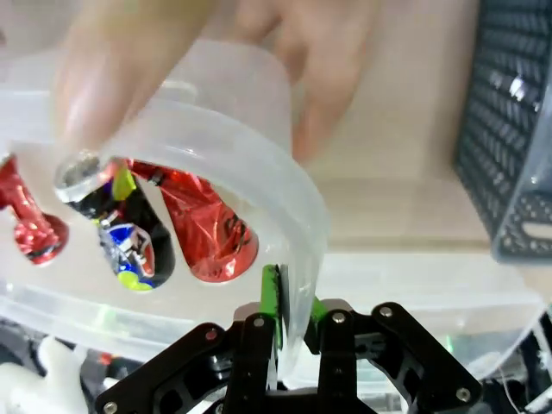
Please report the distance between the lens and the surface at 58,46. Give it in inches.
9.7in
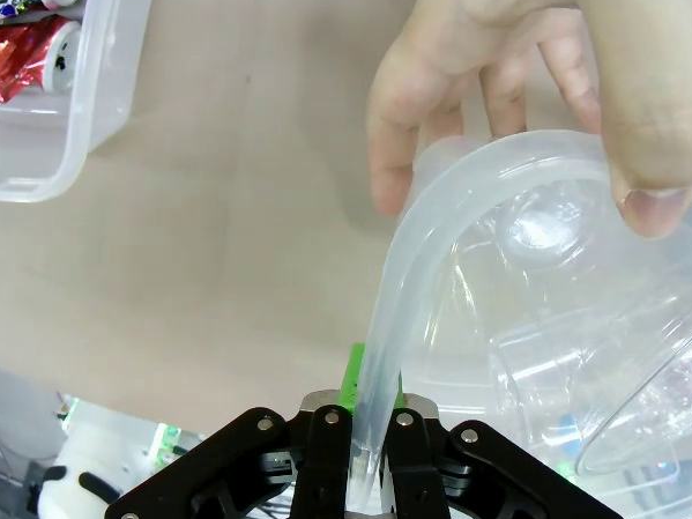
Please report the distance between the lens and the crushed red can at 13,73. Give it in inches.
7.5in
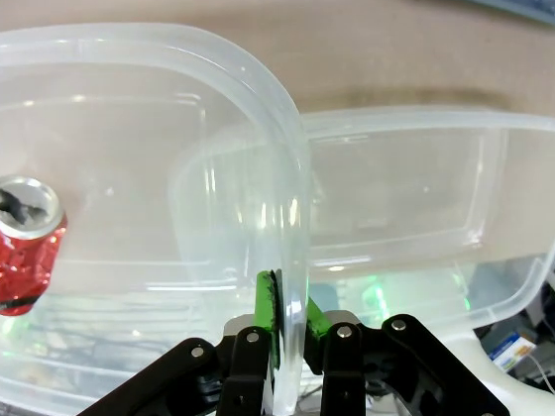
Please report the distance between the lens and the surface at 344,260. Give it in inches.
15.0in
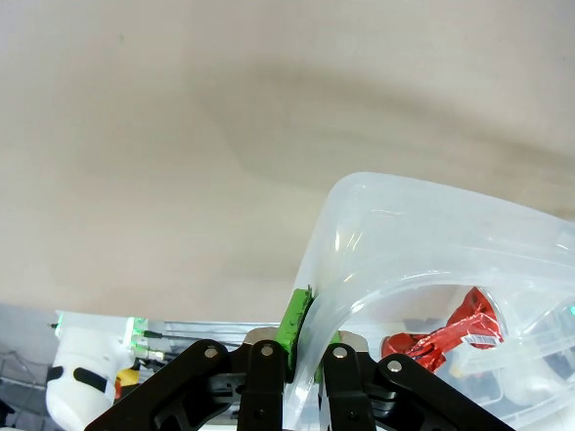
Please report the distance between the lens and the surface at 154,97. Give it in inches.
10.2in
